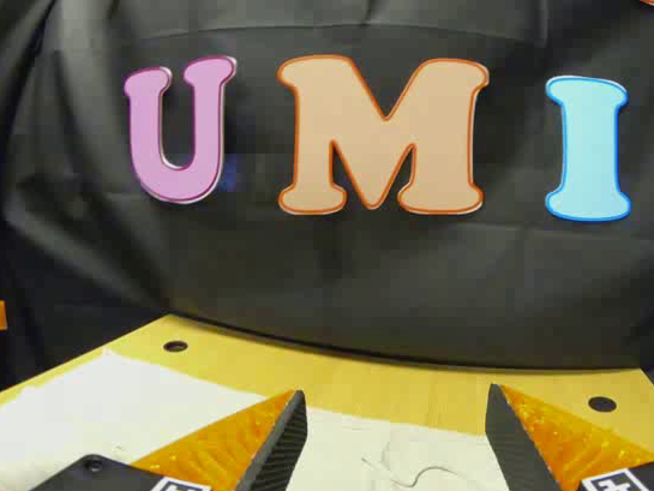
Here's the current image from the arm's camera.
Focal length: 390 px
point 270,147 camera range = 0.64 metres
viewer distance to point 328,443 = 0.47 metres
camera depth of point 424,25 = 0.51 metres
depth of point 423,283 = 0.64 metres
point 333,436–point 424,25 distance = 0.72 metres
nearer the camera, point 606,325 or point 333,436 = Point 333,436
